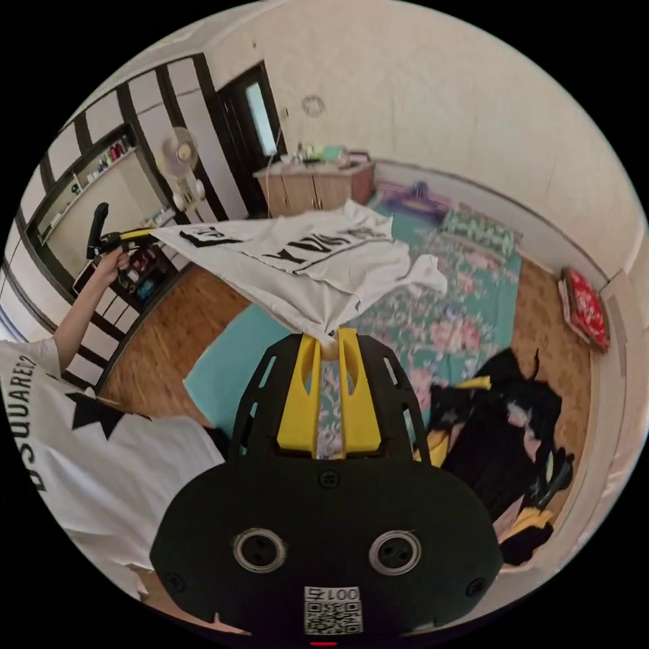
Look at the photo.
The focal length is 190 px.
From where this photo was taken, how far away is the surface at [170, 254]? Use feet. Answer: approx. 6.8 ft
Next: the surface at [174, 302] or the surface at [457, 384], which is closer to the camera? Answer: the surface at [457, 384]
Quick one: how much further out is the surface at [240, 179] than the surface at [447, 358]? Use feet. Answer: approx. 5.0 ft
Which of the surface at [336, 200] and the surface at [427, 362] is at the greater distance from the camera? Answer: the surface at [336, 200]
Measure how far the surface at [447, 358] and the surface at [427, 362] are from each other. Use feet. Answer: approx. 0.3 ft
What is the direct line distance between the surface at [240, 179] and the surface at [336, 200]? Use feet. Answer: approx. 6.7 ft
